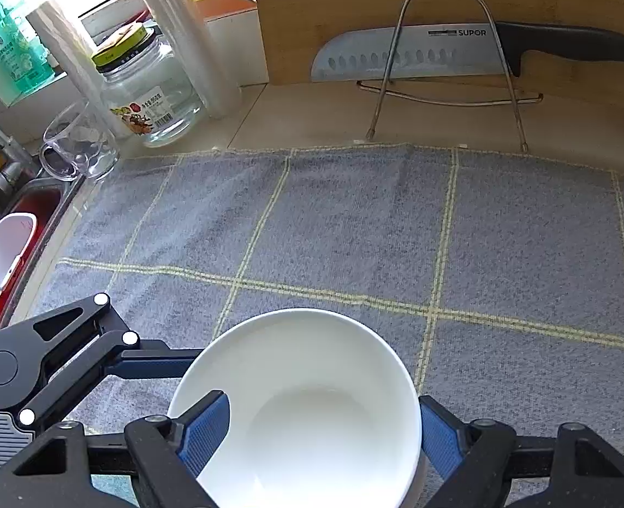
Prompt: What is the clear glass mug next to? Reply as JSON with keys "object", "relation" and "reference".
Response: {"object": "clear glass mug", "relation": "next to", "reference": "glass jar"}

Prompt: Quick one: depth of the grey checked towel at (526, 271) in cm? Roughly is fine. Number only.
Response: 26

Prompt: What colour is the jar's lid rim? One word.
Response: Yellow

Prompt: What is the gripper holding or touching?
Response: The gripper is holding a white bowl.

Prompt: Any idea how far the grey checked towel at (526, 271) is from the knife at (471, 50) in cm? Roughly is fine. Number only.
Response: 18

